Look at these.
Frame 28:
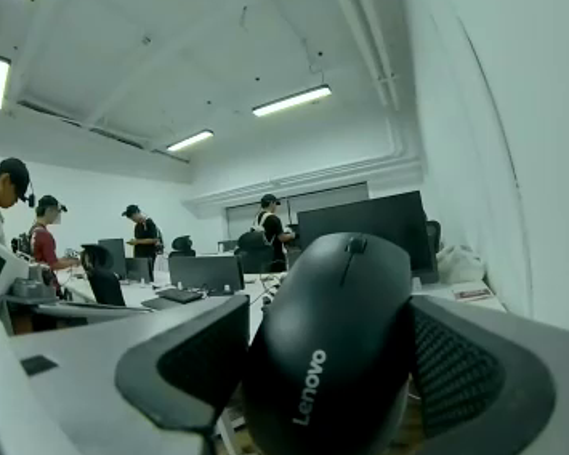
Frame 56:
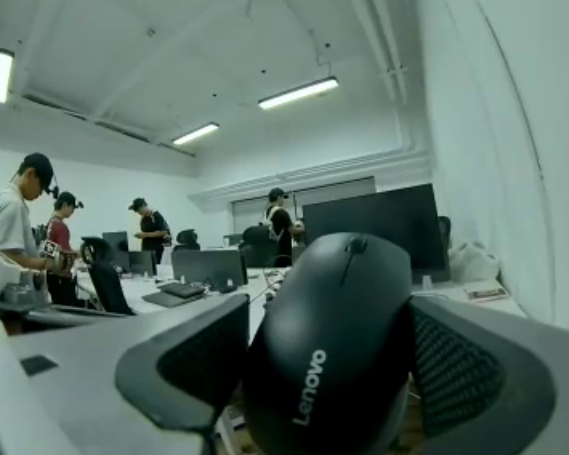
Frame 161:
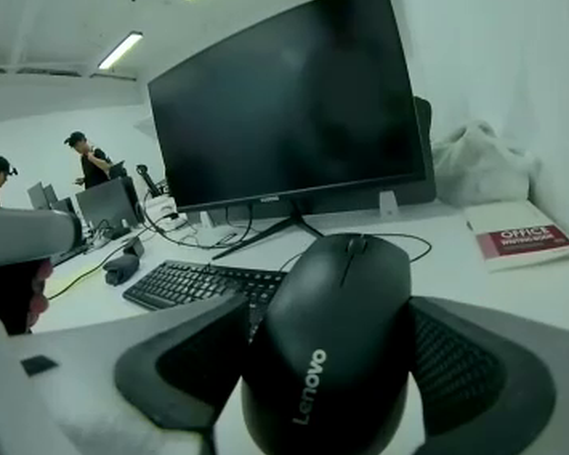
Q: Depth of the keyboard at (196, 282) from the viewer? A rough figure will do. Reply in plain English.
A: Estimated at 0.4 m.
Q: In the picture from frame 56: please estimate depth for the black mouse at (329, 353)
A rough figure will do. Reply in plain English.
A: 0.1 m from the camera.
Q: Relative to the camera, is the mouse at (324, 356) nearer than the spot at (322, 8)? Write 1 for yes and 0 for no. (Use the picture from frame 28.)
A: 1
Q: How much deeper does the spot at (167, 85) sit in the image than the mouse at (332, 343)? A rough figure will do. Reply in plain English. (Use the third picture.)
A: About 0.4 m further away.
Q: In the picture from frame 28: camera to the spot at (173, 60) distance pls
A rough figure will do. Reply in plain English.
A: 2.6 m, roughly.
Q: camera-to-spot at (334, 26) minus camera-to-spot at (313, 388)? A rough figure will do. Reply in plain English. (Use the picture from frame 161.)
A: 0.2 m behind.
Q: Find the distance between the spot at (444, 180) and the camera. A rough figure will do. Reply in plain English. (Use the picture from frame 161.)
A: Approximately 0.4 m.
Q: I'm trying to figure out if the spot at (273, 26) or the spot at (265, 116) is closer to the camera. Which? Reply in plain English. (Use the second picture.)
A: Pretty sure it's the spot at (273, 26).
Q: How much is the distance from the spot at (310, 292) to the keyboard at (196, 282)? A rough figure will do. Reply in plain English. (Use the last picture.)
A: The distance is about 0.4 m.
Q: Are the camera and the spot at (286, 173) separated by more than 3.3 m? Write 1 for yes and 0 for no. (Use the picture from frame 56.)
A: 1
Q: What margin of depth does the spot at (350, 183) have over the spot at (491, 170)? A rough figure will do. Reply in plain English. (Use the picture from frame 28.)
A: 3.2 m behind.
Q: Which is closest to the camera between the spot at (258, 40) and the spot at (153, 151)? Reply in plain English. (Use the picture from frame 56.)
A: The spot at (258, 40).
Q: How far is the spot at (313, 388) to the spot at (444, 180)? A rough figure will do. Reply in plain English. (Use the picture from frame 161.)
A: Close to 0.5 m.
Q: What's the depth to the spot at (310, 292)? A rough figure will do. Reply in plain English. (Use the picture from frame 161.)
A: It's 0.1 m away.
